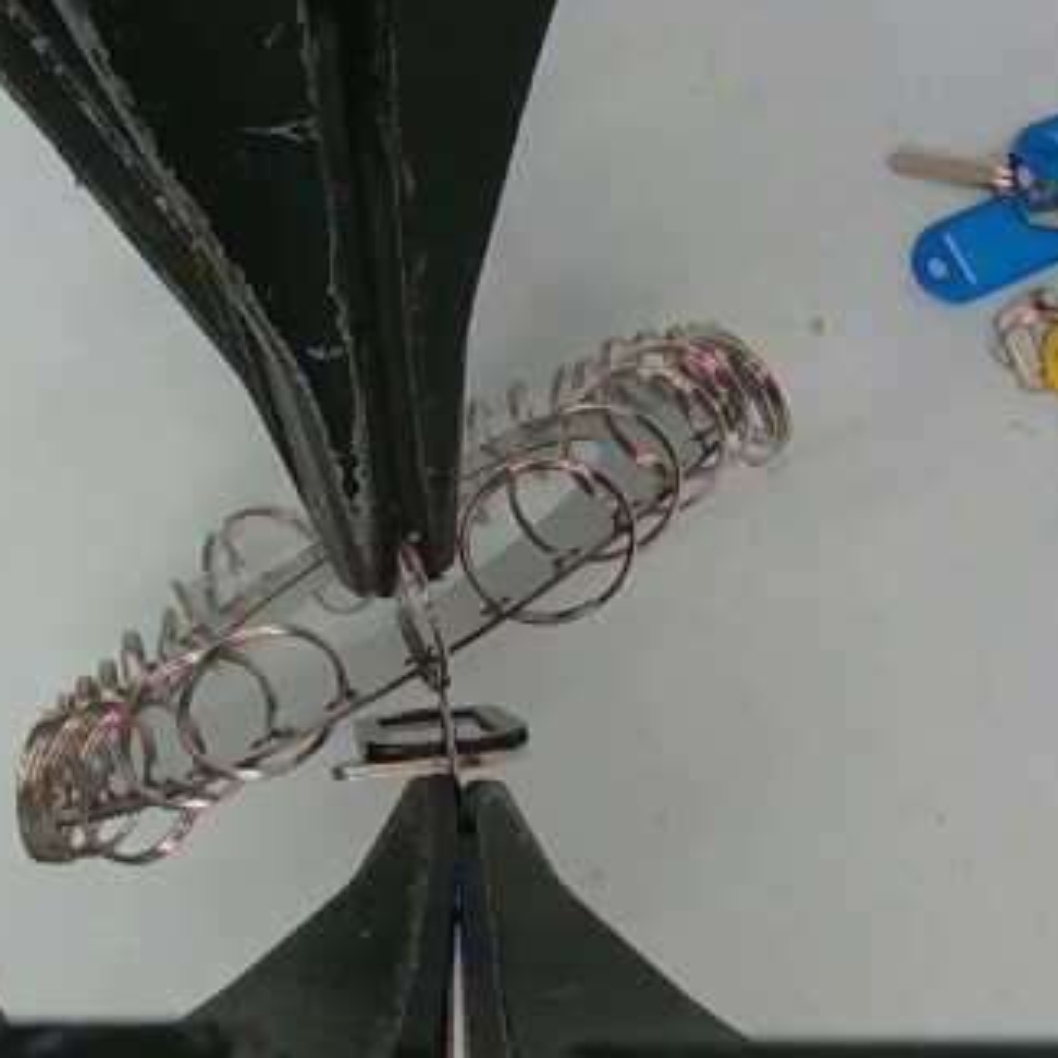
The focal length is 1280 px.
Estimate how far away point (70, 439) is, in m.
0.291
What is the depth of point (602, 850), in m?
0.305
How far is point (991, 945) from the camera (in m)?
0.317
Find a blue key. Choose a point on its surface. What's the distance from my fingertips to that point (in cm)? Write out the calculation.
Where the fingertips would meet: pixel (458, 802), depth ≈ 14.9 cm
Blue key: pixel (981, 249), depth ≈ 31.2 cm
Ahead = object depth - fingertip depth = 31.2 - 14.9 = 16.3 cm
Right of the fingertips ≈ 12.7 cm
Down from the fingertips ≈ -11.7 cm
Distance = √(ahead² + right² + down²) = √(16.3² + 12.7² + (-11.7)²) = 23.7 cm
